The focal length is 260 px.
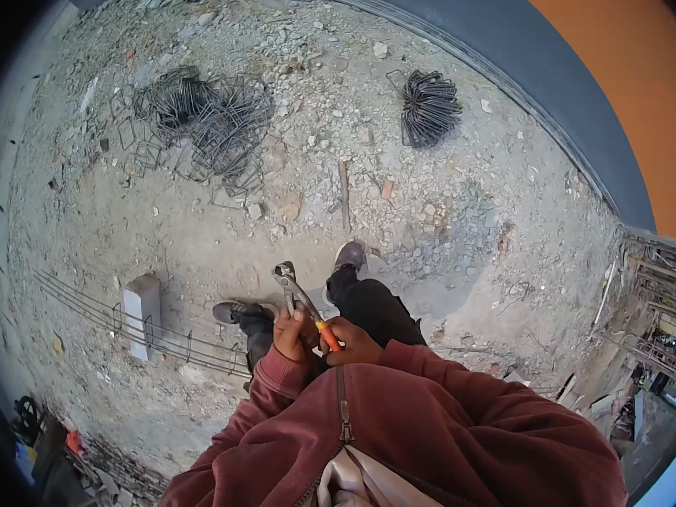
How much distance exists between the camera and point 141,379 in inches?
44.65

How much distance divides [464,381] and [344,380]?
179mm

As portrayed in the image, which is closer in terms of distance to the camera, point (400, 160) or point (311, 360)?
point (311, 360)

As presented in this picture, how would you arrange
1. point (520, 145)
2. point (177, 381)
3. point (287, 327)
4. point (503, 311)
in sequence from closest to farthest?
point (287, 327) → point (520, 145) → point (177, 381) → point (503, 311)

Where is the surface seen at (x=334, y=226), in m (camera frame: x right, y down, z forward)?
(-0.015, -0.114, 1.085)

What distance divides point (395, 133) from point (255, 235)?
0.720 metres

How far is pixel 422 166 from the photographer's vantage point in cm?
103.2

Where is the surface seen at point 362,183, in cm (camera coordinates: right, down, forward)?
(10.1, -29.3, 105.6)

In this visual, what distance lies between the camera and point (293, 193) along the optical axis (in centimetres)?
103.0

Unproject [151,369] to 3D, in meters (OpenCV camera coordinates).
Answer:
(-1.107, 0.657, 1.118)

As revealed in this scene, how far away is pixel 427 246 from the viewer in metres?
1.149

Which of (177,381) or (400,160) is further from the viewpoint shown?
(177,381)

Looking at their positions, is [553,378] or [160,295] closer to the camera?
[160,295]

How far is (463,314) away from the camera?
1.333m

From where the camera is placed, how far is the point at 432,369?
0.323 m

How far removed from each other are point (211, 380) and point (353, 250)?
42.06 inches

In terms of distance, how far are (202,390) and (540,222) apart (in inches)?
87.93

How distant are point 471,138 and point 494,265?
702 millimetres

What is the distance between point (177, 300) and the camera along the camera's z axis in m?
1.060

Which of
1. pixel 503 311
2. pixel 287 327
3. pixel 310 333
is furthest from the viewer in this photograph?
pixel 503 311

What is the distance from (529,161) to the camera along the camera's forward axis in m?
1.074

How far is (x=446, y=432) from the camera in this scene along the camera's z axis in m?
0.154

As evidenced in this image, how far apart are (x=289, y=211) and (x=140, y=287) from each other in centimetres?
74.6
